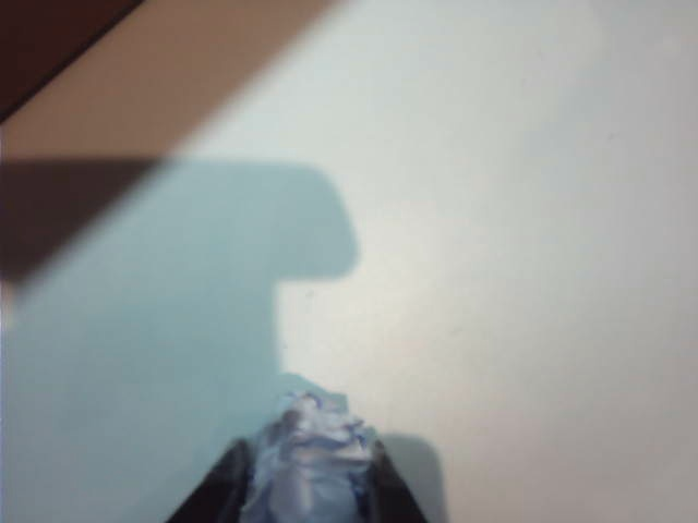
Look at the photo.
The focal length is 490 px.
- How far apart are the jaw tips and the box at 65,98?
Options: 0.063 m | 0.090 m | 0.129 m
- 0.090 m
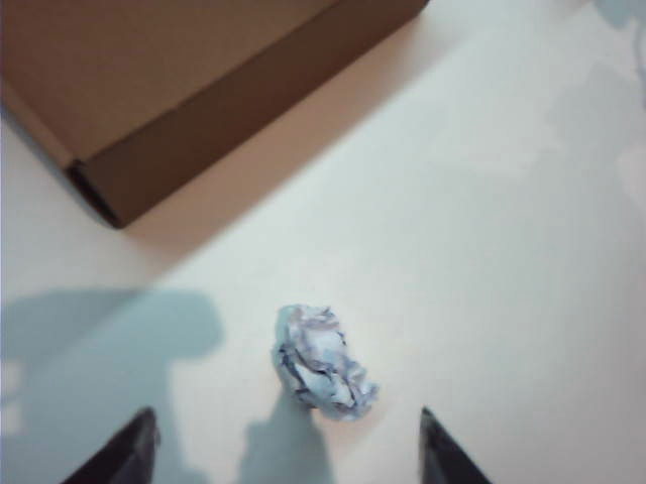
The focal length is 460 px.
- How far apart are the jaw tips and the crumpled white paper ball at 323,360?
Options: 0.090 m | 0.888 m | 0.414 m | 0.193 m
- 0.090 m
